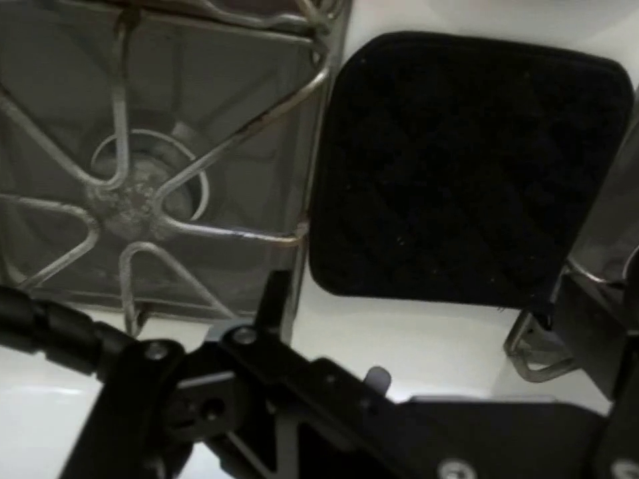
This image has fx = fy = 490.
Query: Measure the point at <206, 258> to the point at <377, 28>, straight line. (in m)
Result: 0.198 meters.
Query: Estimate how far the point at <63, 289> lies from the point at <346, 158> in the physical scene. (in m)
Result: 0.239 meters.
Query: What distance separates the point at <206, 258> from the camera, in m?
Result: 0.361 meters.
